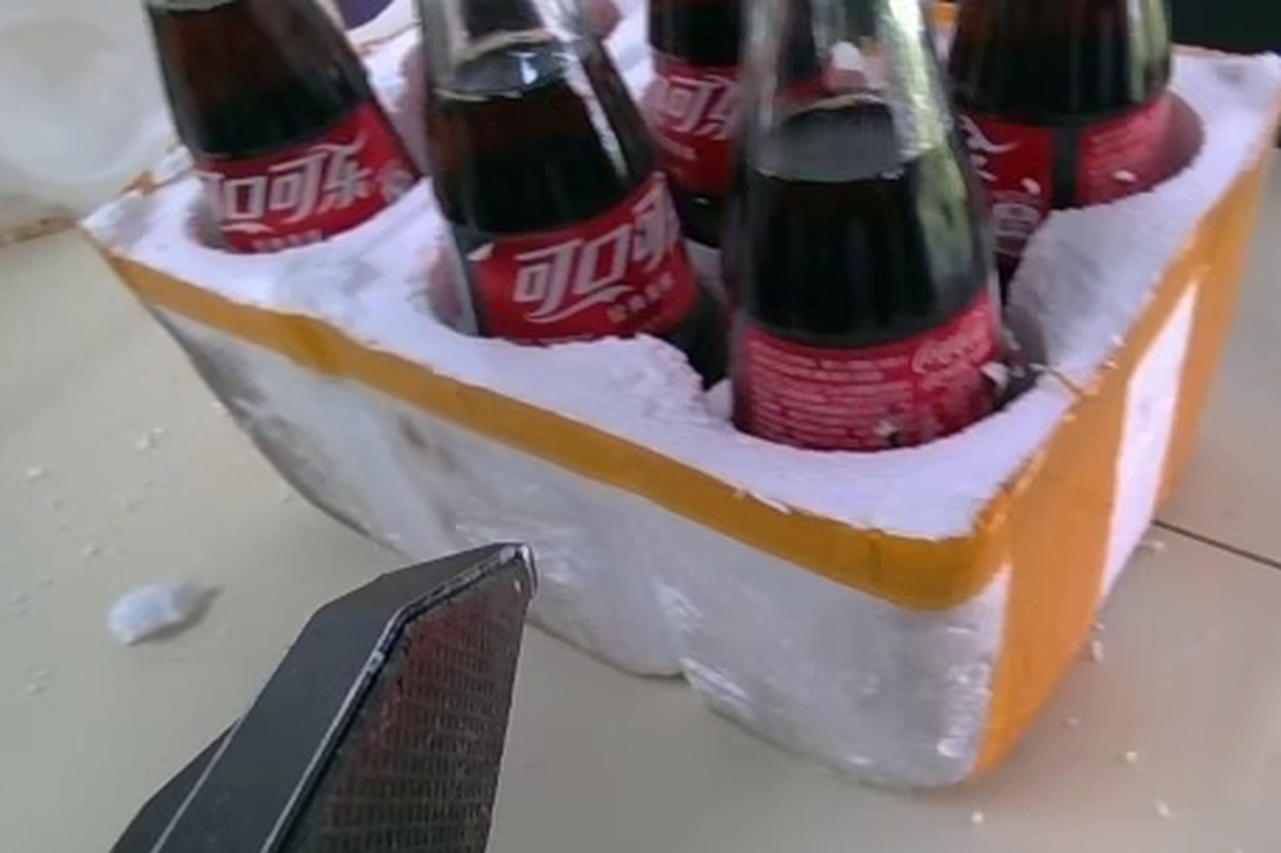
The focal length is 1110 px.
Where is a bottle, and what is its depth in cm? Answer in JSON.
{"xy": [300, 158], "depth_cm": 25.6}
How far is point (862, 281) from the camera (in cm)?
17.6
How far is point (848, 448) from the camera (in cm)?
19.2
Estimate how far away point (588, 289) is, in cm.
22.3
